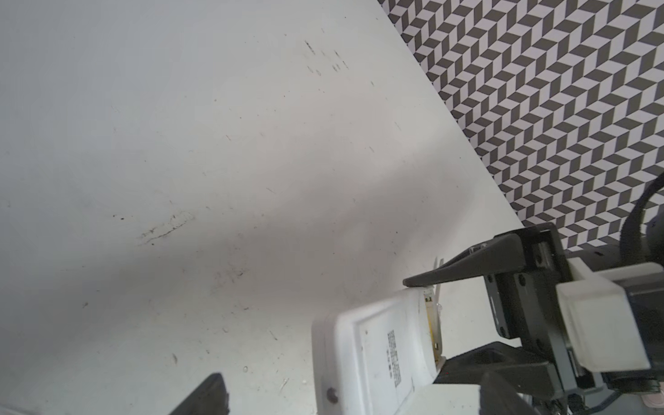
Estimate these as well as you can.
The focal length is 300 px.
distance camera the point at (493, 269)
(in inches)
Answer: It's about 8 inches away.
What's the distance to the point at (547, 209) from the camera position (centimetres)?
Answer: I'd say 68 centimetres.
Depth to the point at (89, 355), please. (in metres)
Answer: Its depth is about 0.18 metres.
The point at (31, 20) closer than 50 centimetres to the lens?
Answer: yes
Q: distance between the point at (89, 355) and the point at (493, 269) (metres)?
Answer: Just about 0.25 metres.
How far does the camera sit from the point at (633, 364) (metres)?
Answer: 0.11 metres or so.
